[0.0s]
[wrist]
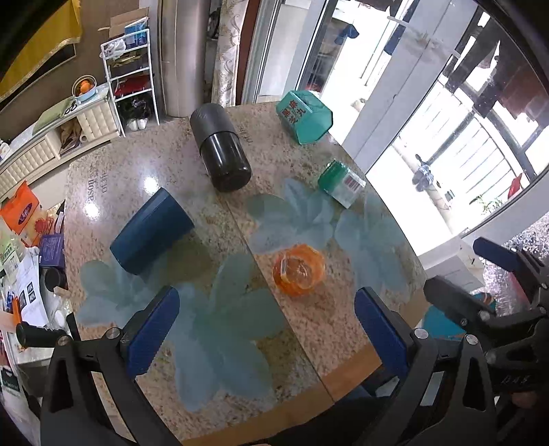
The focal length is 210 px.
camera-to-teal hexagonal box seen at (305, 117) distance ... 38 centimeters
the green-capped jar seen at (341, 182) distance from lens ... 35 centimeters
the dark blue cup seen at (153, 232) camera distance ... 24 centimeters
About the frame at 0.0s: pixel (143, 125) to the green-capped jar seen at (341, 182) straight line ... 162 centimeters
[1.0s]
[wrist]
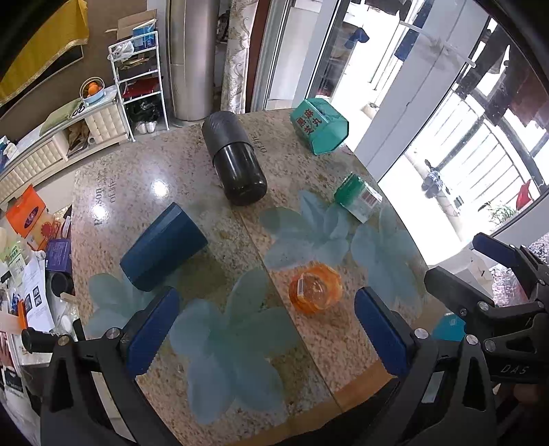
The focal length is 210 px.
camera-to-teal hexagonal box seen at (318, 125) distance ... 37 centimeters
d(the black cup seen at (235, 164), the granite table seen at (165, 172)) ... 16 centimeters
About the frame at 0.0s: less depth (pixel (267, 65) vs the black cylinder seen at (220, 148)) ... the black cylinder seen at (220, 148)
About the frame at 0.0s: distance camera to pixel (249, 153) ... 41 centimeters
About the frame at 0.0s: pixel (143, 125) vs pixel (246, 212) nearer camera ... pixel (246, 212)
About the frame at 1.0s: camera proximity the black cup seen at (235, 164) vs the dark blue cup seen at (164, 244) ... the dark blue cup
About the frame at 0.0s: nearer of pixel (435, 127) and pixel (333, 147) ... pixel (333, 147)
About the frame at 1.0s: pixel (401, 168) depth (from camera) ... 177 centimeters
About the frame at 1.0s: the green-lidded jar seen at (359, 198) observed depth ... 34 centimeters
